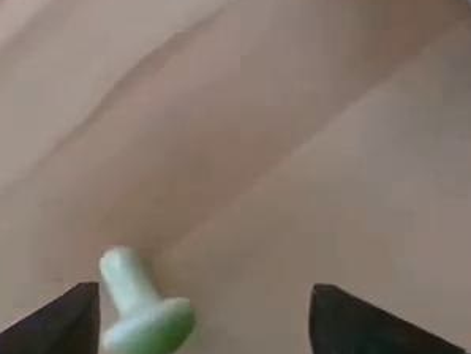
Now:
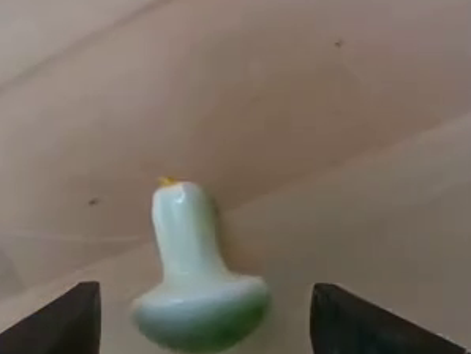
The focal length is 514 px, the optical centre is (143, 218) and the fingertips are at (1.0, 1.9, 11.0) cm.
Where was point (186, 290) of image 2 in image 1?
[131, 318]
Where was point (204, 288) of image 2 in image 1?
[143, 313]
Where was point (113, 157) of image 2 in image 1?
[66, 243]
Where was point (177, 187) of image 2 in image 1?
[114, 250]
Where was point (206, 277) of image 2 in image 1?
[144, 306]
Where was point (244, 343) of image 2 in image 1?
[181, 350]
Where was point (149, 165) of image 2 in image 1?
[93, 242]
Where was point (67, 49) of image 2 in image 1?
[18, 179]
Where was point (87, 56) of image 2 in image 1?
[33, 179]
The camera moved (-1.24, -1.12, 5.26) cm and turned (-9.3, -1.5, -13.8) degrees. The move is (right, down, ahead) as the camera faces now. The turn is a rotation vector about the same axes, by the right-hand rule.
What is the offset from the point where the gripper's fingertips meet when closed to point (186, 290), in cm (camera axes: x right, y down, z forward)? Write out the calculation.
Match in image 1: (131, 318)
Lens distortion: small
With the camera's turn undone = (131, 318) rotated by (9.3, 1.5, 13.8) degrees = (131, 230)
Parallax in y = 230 - 290 = -60 px
Pixels from centre = 230 - 218 = 12 px
Depth = (focal length · move down - pixels from centre · move ahead) / parallax = (514 · (-1.12) - 12 · 5.26) / (-60) = (-575.68 - 63.12) / (-60) = -638.8 / (-60) = 10.6 cm
Right of the camera = (x - centre x) · depth / focal length = (186 - 143) · 10.6 / 514 = 0.9 cm
Down from the camera = (y - centre y) · depth / focal length = (290 - 218) · 10.6 / 514 = 1.5 cm
Offset = (right, down, depth) - fingertips = (0.9, 1.5, 10.6) - (1.0, 1.9, 11.0) = (-0.1, -0.4, -0.4) cm
Would closing now pinch that exact spot? yes
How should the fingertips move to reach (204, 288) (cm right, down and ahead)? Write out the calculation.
Match in image 1: (143, 313)
Lens distortion: small
With the camera's turn undone = (143, 313) rotated by (9.3, 1.5, 13.8) degrees = (144, 228)
Parallax in x = 144 - 204 = -60 px
Pixels from centre = 144 - 143 = 1 px
Depth = (focal length · move right - pixels from centre · move ahead) / parallax = (514 · (-1.24) - 1 · 5.26) / (-60) = (-637.36 - 5.26) / (-60) = -642.62 / (-60) = 10.7 cm
Right of the camera = (x - centre x) · depth / focal length = (204 - 143) · 10.7 / 514 = 1.3 cm
Down from the camera = (y - centre y) · depth / focal length = (288 - 218) · 10.7 / 514 = 1.5 cm
Offset = (right, down, depth) - fingertips = (1.3, 1.5, 10.7) - (1.0, 1.9, 11.0) = (0.3, -0.4, -0.3) cm
Would closing now pinch that exact spot? yes
